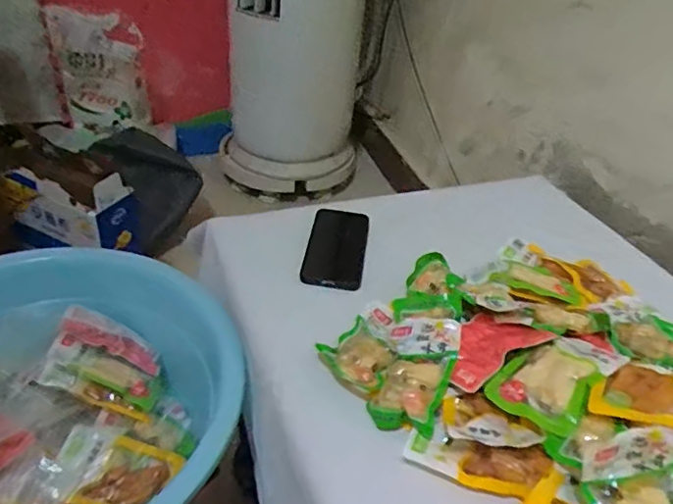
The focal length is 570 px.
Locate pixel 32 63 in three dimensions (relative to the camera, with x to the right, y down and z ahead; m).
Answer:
(-0.761, -0.473, 1.416)

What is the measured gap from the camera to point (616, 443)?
44.9 centimetres

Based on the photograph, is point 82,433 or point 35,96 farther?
point 35,96

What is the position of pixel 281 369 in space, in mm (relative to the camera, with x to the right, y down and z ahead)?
(-60, 126, 607)

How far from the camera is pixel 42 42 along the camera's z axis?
4.526 ft

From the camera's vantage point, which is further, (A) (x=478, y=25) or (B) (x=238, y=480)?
(A) (x=478, y=25)

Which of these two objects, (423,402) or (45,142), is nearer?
(423,402)

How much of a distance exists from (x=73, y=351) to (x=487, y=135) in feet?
3.428

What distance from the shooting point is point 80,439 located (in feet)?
2.104

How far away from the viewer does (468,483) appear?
1.591ft

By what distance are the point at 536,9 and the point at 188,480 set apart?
1.050 meters

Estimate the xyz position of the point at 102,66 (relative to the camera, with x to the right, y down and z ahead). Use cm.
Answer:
(-61.5, -48.9, 148.6)

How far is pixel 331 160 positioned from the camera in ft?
5.577

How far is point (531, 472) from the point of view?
477 mm

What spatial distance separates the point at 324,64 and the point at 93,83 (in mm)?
611

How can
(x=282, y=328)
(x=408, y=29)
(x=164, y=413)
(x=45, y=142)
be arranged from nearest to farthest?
(x=282, y=328) → (x=164, y=413) → (x=45, y=142) → (x=408, y=29)

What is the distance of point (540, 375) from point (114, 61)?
1.380 m

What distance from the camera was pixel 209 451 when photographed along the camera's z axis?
21.65 inches

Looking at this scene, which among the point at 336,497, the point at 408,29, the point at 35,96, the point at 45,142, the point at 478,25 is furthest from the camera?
the point at 35,96

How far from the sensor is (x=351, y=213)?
0.804 metres

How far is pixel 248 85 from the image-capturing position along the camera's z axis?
1.575 metres

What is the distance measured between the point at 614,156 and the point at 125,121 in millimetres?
1269

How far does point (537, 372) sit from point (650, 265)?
36.5 cm
